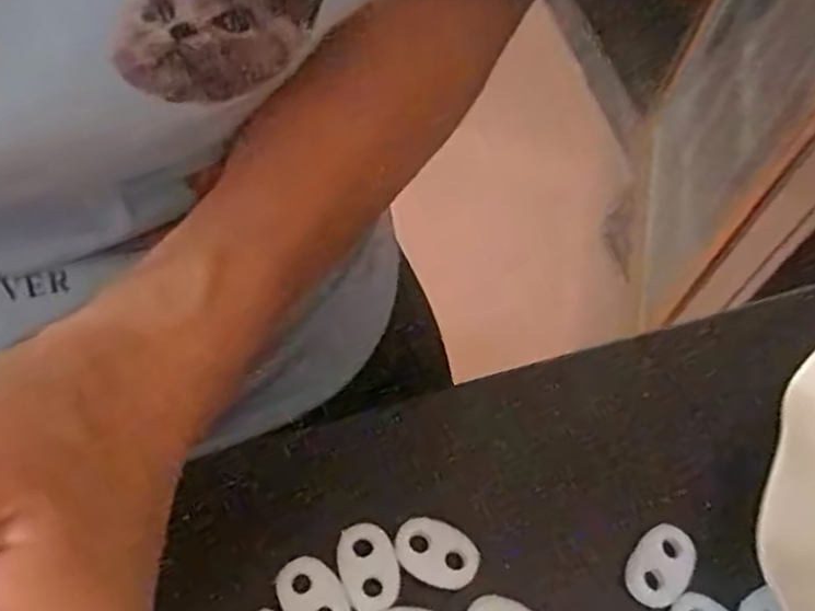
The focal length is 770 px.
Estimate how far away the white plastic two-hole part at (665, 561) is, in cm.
20.7
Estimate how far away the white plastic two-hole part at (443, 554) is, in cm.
20.3
